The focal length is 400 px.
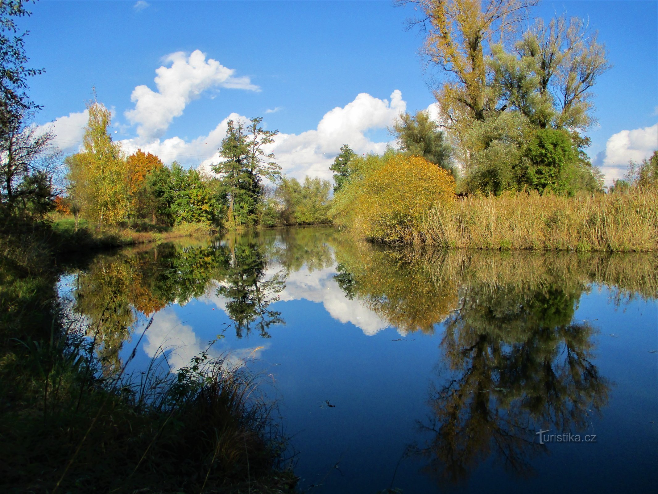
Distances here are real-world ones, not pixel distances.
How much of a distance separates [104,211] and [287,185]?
41379 mm

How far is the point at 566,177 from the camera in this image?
19.3 m

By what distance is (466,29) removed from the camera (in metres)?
21.3

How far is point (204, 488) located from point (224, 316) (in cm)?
610

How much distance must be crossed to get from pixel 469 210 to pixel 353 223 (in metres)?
13.1

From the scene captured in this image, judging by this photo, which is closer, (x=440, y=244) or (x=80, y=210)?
(x=440, y=244)

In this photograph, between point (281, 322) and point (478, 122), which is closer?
point (281, 322)

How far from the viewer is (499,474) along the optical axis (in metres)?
3.25

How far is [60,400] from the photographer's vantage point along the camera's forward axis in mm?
3375

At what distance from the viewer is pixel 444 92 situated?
2438 cm

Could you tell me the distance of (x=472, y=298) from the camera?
8.95 meters

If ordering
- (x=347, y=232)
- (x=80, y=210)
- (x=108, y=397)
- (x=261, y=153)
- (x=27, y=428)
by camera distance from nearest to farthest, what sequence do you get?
(x=27, y=428)
(x=108, y=397)
(x=80, y=210)
(x=347, y=232)
(x=261, y=153)

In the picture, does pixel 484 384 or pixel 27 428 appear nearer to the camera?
pixel 27 428

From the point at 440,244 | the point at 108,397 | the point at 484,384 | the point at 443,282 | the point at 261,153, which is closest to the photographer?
the point at 108,397

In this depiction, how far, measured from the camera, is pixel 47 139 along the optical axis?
14.0m

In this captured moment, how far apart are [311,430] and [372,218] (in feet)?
61.4

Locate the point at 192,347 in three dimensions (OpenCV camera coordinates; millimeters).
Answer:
(-2232, 1631, 6543)

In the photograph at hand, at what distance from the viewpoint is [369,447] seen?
3701 mm

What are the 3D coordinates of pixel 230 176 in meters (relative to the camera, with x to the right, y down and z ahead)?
(-12.06, -8.70, 49.38)

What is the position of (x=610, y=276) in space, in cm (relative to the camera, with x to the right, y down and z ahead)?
(750, 78, 1070)

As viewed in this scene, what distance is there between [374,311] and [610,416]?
4.93 m

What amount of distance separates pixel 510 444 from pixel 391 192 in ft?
54.6

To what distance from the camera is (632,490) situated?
299 centimetres
